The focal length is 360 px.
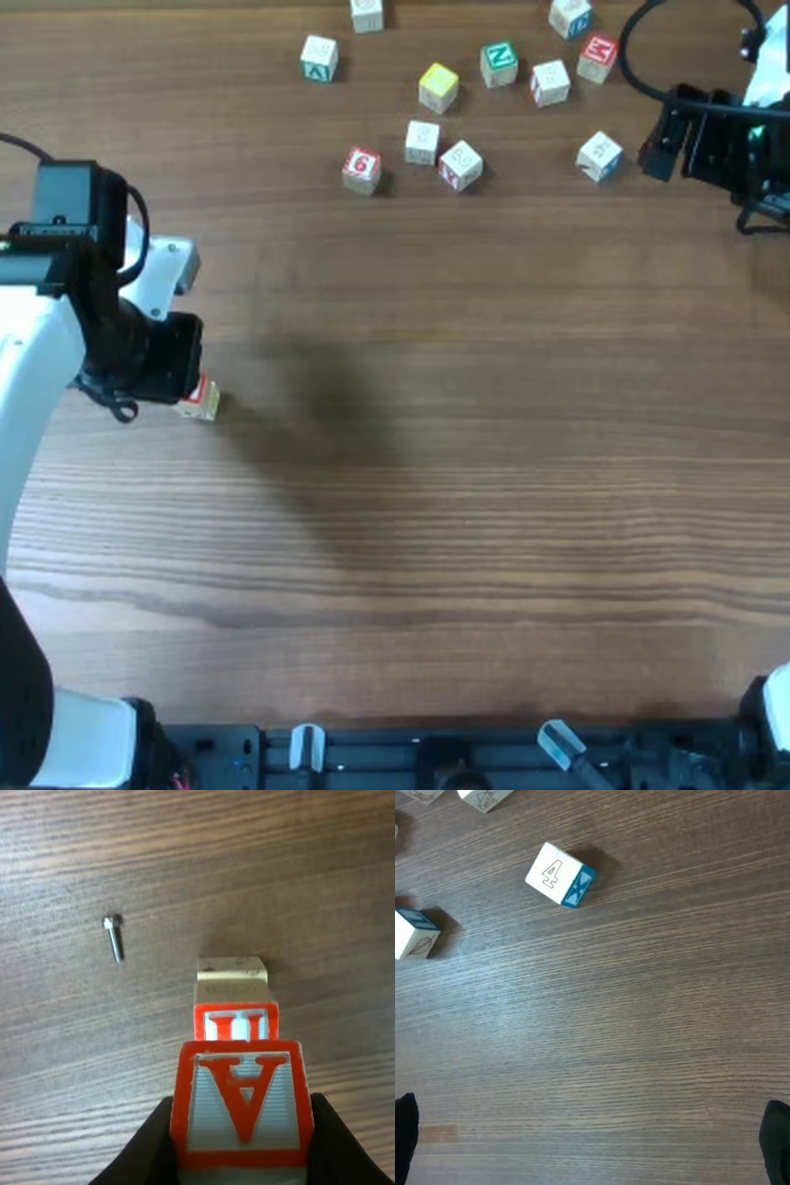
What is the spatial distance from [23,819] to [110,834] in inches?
1.43

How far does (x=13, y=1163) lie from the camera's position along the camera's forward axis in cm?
22.0

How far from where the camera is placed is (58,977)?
186mm

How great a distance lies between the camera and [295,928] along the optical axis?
0.175 meters

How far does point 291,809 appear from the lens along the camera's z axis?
0.159 m

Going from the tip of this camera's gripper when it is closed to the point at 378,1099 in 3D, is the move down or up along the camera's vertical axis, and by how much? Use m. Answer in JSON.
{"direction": "down", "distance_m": 0.035}

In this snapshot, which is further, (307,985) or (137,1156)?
(307,985)

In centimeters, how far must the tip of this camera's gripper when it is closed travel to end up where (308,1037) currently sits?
11.0

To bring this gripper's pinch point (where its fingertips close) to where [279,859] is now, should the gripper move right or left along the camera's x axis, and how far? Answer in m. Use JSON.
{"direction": "right", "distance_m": 0.026}

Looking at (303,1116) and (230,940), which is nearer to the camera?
(303,1116)

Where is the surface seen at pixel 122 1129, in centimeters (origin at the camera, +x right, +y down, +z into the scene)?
(-4.2, 8.2, 21.2)

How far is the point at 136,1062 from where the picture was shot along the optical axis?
199mm

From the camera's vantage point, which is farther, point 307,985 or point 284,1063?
point 307,985

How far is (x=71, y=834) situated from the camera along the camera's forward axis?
0.548 feet

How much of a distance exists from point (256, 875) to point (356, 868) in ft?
0.165

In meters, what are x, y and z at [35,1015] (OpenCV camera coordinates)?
(-0.080, 0.014, 0.192)

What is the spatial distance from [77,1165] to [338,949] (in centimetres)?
19.5

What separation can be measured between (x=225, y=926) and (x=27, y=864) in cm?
9.3

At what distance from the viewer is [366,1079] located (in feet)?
0.655

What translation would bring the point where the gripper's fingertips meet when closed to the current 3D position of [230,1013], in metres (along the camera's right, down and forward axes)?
(-0.001, -0.025, 0.030)

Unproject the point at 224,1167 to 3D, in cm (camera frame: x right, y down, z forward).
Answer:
(0.6, 3.7, 7.3)

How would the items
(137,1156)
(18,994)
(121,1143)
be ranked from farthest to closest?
(121,1143)
(18,994)
(137,1156)

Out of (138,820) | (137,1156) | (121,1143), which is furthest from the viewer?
(121,1143)

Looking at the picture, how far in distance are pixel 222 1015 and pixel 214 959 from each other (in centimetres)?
5.7

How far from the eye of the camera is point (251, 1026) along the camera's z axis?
0.125 meters

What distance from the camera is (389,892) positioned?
0.168 metres

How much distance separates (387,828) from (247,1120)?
15.7cm
